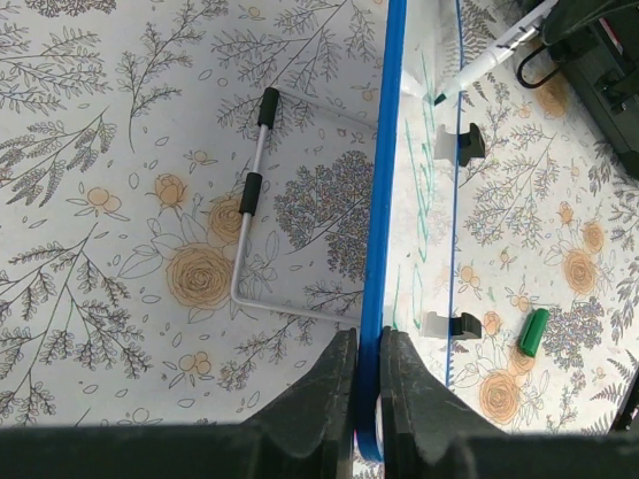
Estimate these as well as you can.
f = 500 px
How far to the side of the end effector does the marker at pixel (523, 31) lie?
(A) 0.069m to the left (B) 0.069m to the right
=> (B)
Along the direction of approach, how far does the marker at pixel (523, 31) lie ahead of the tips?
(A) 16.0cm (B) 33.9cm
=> (A)
